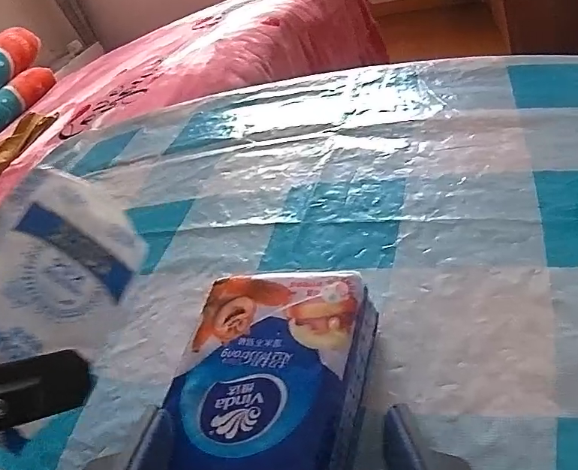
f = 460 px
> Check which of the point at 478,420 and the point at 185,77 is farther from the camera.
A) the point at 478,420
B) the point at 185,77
B
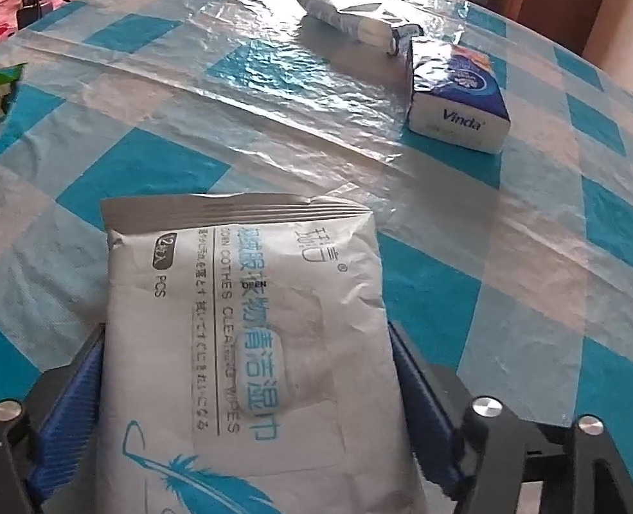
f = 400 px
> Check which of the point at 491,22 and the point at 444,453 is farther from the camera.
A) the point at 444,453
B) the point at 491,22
B
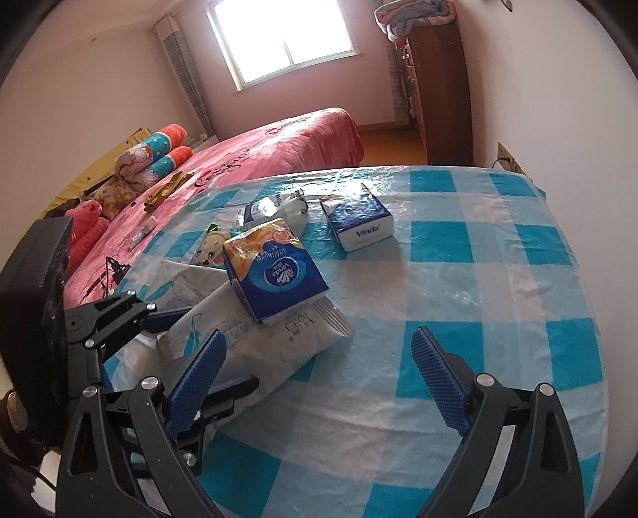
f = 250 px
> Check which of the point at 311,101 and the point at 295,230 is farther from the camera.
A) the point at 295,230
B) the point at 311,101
B
